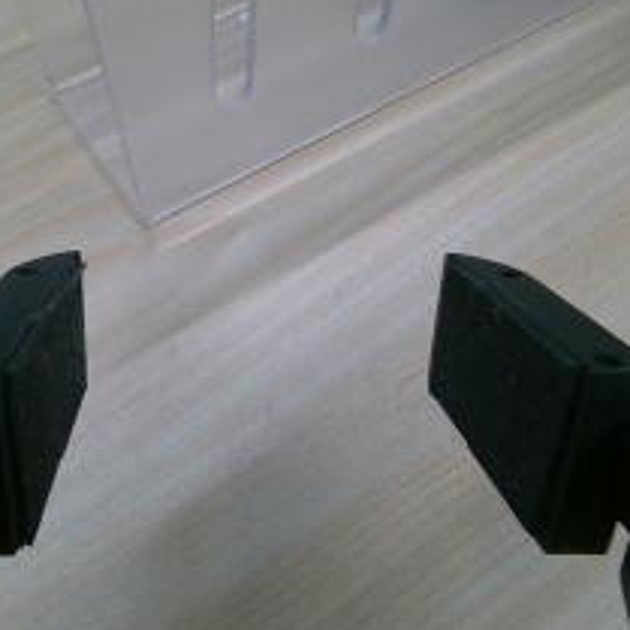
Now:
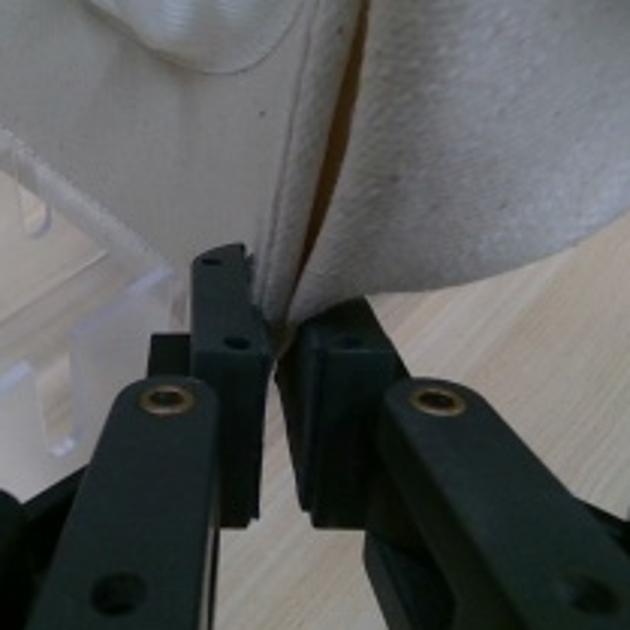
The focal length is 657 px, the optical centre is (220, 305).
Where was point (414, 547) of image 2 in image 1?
on the gripper
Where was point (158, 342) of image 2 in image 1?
on the gripper
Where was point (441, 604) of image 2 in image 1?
on the gripper
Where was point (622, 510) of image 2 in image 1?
out of view
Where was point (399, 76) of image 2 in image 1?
out of view
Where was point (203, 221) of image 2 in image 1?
out of view
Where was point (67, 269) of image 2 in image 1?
out of view
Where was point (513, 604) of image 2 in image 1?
on the gripper
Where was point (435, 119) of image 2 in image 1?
out of view
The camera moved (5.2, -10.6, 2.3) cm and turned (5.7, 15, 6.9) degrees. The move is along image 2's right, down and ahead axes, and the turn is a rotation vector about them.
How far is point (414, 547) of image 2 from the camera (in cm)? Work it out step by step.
In image 1: it moves with the camera, so can't triangulate
Estimated depth ≈ 7.7 cm
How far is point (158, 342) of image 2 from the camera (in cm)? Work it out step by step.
In image 1: it moves with the camera, so can't triangulate
Estimated depth ≈ 10.0 cm
